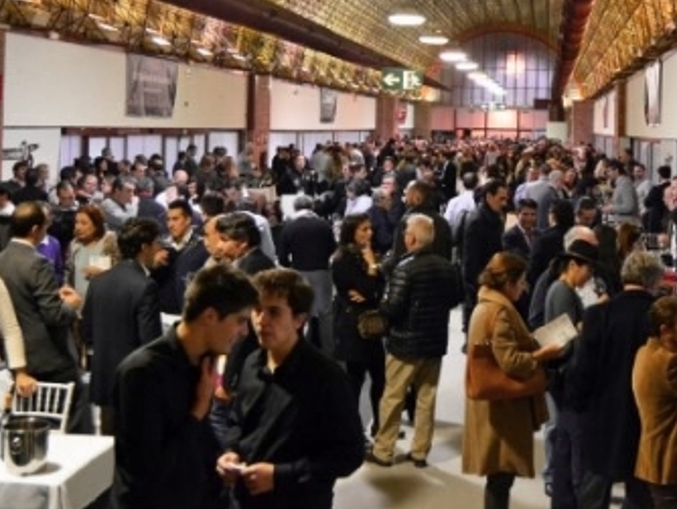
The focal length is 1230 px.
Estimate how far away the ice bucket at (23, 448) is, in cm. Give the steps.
Edges: (26, 415), (26, 474)
Real size ≈ 26.1 cm
Size in pixels = 474 - 415 = 59 px
Depth = focal length * real size / size in pixels = 1230 * 26.1 / 59 = 544.1 cm
